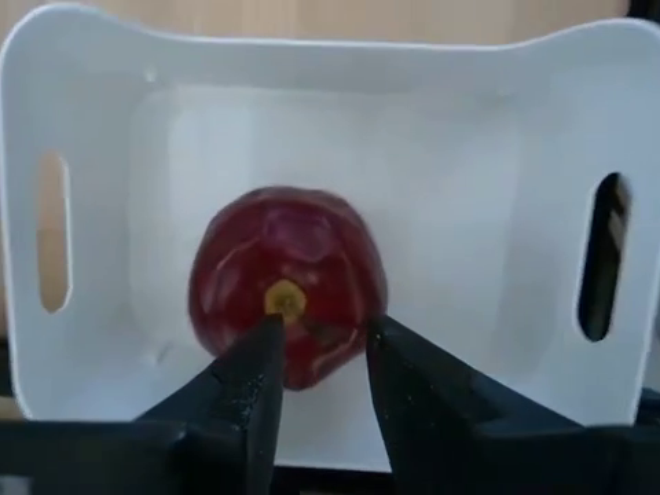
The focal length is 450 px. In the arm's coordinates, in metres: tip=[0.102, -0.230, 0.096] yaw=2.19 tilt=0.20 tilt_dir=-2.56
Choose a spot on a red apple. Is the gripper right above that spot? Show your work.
Red apple: at (288, 286)
Where the gripper would land: (314, 301)
Error right in the picture ≈ -0.008 m
Error up in the picture ≈ 0.004 m
Picture right, in the arm's axes = (cos(yaw), sin(yaw)) = (cos(2.19), sin(2.19)) = (-0.580, 0.814)
Picture up, in the arm's axes = (-sin(yaw), cos(yaw)) = (-0.814, -0.580)
Move = error right * picture right + error up * picture up = -0.008 * (-0.580, 0.814) + 0.004 * (-0.814, -0.580) = (0.001, -0.009) m
Target = tip + move = (0.102, -0.230) + (0.001, -0.009) = (0.103, -0.239) m
Distance to move = sqrt(0.001^2 + (-0.009)^2) = 0.009 m
Lined up (within 0.02 m)? 0.009 < 0.02, so yes
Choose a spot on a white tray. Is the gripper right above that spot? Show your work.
White tray: at (113, 83)
Where the gripper would land: (314, 301)
Error right in the picture ≈ -0.082 m
Error up in the picture ≈ 0.078 m
Picture right, in the arm's axes = (cos(yaw), sin(yaw)) = (cos(2.19), sin(2.19)) = (-0.580, 0.814)
Picture up, in the arm's axes = (-sin(yaw), cos(yaw)) = (-0.814, -0.580)
Move = error right * picture right + error up * picture up = -0.082 * (-0.580, 0.814) + 0.078 * (-0.814, -0.580) = (-0.016, -0.112) m
Target = tip + move = (0.102, -0.230) + (-0.016, -0.112) = (0.086, -0.342) m
Distance to move = sqrt((-0.016)^2 + (-0.112)^2) = 0.113 m
Lined up (within 0.02 m)? 0.113 >= 0.02, so no
